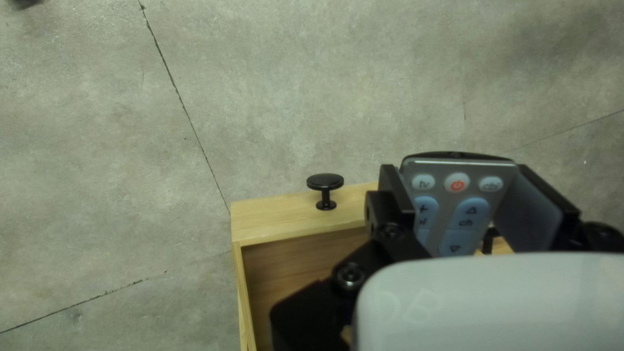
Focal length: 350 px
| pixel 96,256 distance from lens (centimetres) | 38 |
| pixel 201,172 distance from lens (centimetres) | 38 |
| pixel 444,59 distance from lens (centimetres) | 39 |
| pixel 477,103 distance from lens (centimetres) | 42 |
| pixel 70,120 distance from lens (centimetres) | 33 |
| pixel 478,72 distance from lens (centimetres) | 41 |
